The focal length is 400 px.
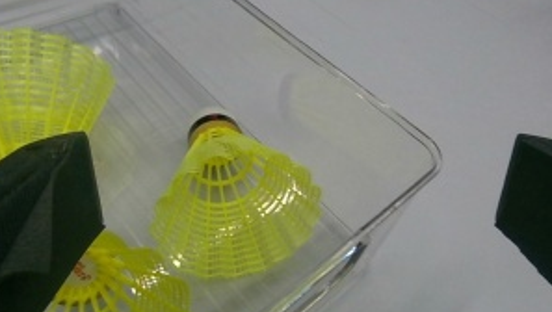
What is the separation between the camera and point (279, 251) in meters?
0.18

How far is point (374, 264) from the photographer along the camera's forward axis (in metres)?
0.19

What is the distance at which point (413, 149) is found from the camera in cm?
23.7

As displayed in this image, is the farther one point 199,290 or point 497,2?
point 497,2

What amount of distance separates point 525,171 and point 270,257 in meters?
0.12

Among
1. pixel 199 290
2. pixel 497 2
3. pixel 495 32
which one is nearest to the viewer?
pixel 199 290

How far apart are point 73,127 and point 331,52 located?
17.9 cm

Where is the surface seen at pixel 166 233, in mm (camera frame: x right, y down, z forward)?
(-50, 35, 181)

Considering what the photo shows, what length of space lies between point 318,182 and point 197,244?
7.2 centimetres

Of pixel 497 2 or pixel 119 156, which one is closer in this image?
pixel 119 156

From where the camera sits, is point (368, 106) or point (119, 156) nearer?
point (119, 156)

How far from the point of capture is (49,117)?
6.68 inches

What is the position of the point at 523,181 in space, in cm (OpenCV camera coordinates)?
(5.1, 0.5, 8.2)

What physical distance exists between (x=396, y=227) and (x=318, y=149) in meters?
0.06

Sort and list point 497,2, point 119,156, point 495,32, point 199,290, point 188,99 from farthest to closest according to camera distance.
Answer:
point 497,2
point 495,32
point 188,99
point 119,156
point 199,290

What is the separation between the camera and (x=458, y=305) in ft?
0.58

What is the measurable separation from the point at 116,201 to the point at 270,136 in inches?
3.48

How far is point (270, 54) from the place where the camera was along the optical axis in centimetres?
27.7

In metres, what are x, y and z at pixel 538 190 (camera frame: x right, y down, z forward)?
(0.052, 0.007, 0.079)

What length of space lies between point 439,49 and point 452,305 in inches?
7.92

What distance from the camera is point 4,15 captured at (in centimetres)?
27.2

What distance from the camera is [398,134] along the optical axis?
0.24 metres

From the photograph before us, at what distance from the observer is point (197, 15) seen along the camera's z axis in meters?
0.30
